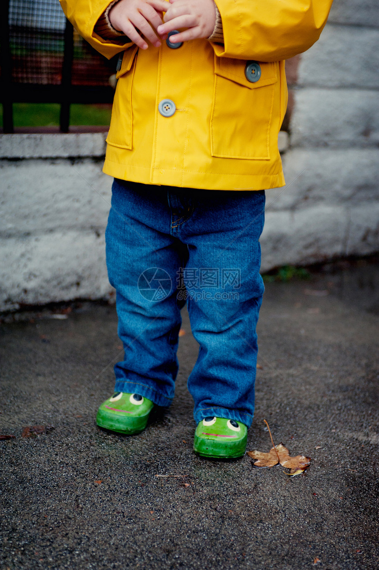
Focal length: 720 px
How far is the green frog shoe at column 124, row 413 from me, looking through this camera?
From where the picture was taken, the green frog shoe at column 124, row 413 is about 93.9 centimetres away.
length the pocket flap at column 239, row 72 please
Judging from the image, the pocket flap at column 239, row 72 is about 7.3 centimetres long.
Planning a pinch grasp: is the green frog shoe at column 124, row 413 narrower than the 3.5 centimetres finger gap? True or false?
False
How big is the raincoat pocket at column 123, row 103 along its longest side?
Measured end to end, the raincoat pocket at column 123, row 103 is approximately 12.1 centimetres.
Would a 30 centimetres slot accommodate the blue jeans widthwise? True or false?
True
